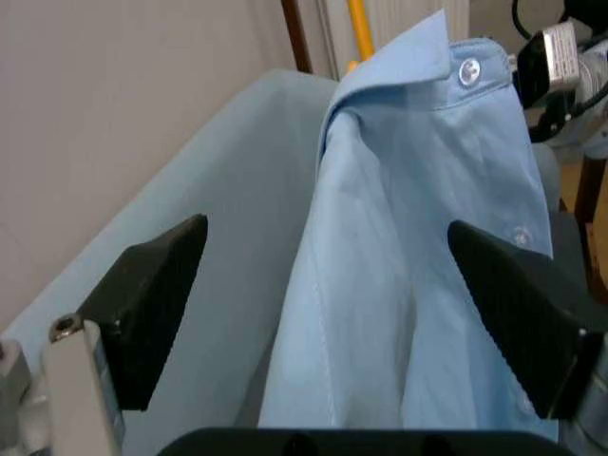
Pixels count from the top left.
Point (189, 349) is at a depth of 0.59 m.
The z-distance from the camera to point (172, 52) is 0.67 m.
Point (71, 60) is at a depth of 0.51 m.
